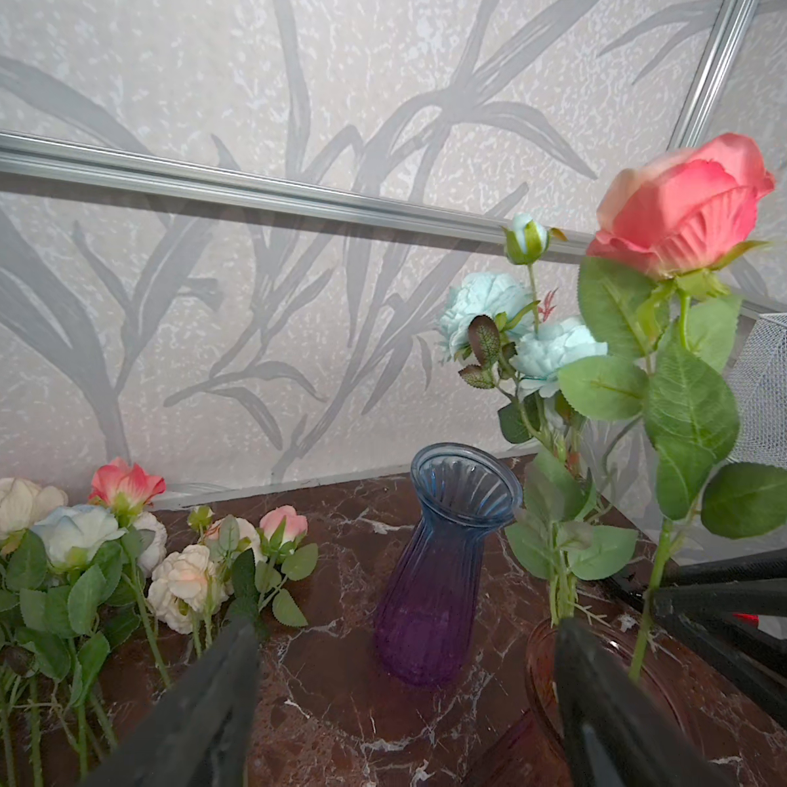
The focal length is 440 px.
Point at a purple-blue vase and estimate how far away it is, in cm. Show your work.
Position in the image: (466, 484)
Opposite edges: (418, 685), (475, 448)
Apparent span = √((475 − 418)² + (685 − 448)²) = 244 px
True span ≈ 22.9 cm
Depth = focal length × true span ÷ apparent span = 440 × 22.9 ÷ 244 = 41.3 cm
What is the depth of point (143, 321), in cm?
51.4
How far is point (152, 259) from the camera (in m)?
0.489
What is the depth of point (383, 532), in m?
0.629
